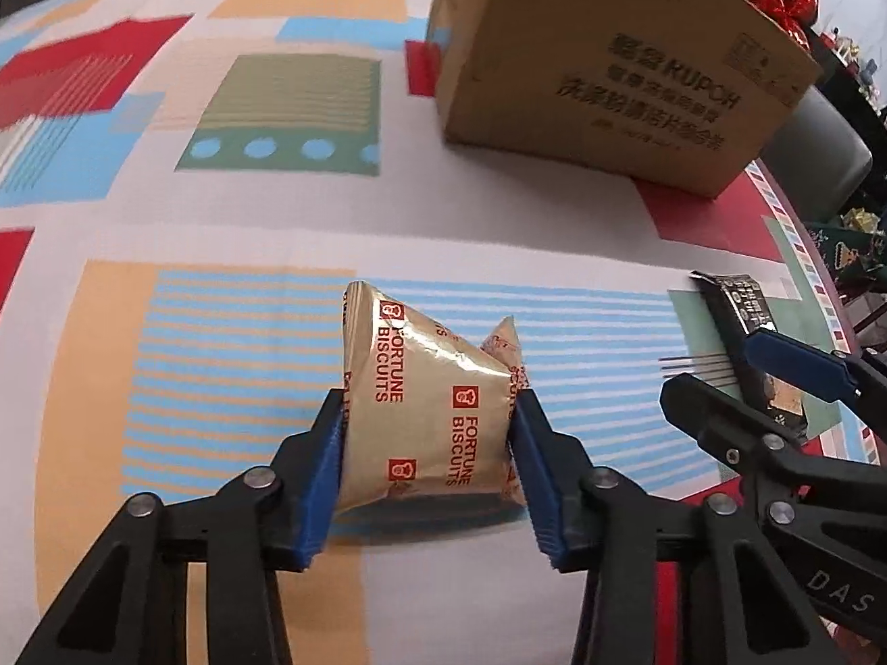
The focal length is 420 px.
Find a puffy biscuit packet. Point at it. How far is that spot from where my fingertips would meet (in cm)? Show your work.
Where the fingertips would meet: pixel (429, 404), depth: about 13.1 cm
Puffy biscuit packet: pixel (429, 411), depth: about 10.4 cm
Ahead = object depth - fingertip depth = 10.4 - 13.1 = -2.7 cm
Right of the fingertips: about 0.0 cm
Down from the fingertips: about -0.5 cm
Distance = sqrt(ahead^2 + right^2 + down^2) = sqrt((-2.7)^2 + 0.0^2 + (-0.5)^2) = 2.7 cm
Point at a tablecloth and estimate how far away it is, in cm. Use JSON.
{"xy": [273, 215], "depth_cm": 17.3}
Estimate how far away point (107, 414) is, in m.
0.112
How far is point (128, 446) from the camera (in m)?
0.110
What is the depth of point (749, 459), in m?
0.080
